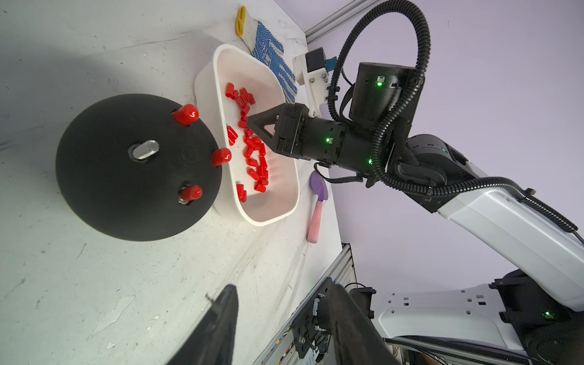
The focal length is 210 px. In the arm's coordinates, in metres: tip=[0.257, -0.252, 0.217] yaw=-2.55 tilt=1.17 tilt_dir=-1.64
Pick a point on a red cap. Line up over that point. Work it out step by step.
Red cap: pixel (185, 116)
Spot straight below the gripper: (119, 276)
Offset right in the picture ≈ -0.025 m, after correcting for the viewing angle (in raw pixels, the point is right of the landing spot)
Offset up in the picture ≈ 0.108 m
Picture right, in the arm's axes = (cos(yaw), sin(yaw)) = (cos(-2.55), sin(-2.55)) = (-0.830, -0.558)
Picture up, in the arm's axes = (-sin(yaw), cos(yaw)) = (0.558, -0.830)
Move = offset right × picture right + offset up × picture up = -0.025 × (-0.830, -0.558) + 0.108 × (0.558, -0.830) = (0.081, -0.076) m
Goal = tip + move = (0.257, -0.252) + (0.081, -0.076) = (0.338, -0.328) m
Distance to move = √(0.081² + (-0.076)²) = 0.111 m
Lined up before moving (within 0.02 m)? 0.111 ≥ 0.02, so no
